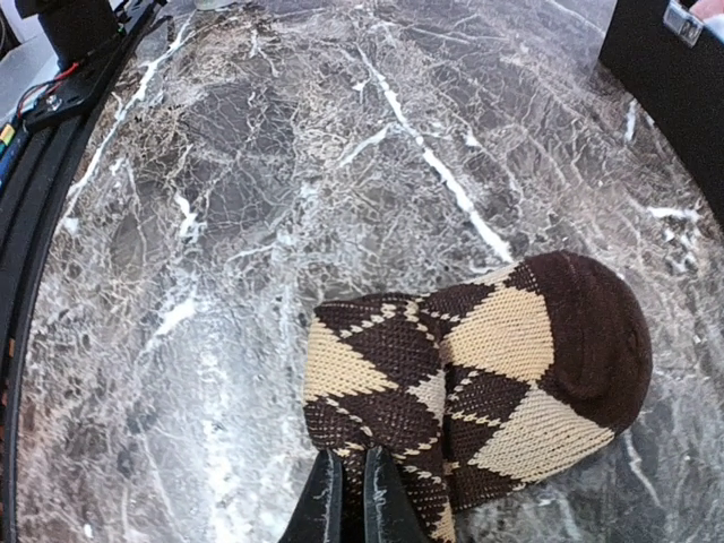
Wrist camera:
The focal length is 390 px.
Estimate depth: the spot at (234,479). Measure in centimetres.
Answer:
11 centimetres
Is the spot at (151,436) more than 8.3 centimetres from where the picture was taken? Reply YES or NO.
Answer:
YES
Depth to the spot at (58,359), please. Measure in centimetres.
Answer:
13 centimetres
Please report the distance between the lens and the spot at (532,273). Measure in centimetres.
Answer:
13 centimetres
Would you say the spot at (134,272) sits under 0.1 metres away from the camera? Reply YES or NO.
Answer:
NO
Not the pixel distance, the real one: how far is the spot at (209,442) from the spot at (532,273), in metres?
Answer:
0.12 metres
